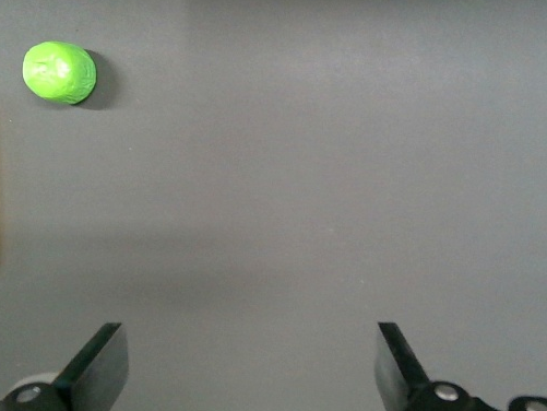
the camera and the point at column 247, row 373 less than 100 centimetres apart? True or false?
true
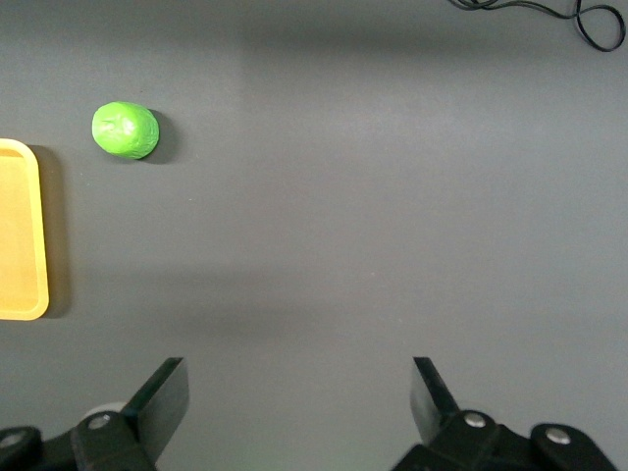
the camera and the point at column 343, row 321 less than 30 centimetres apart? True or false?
false
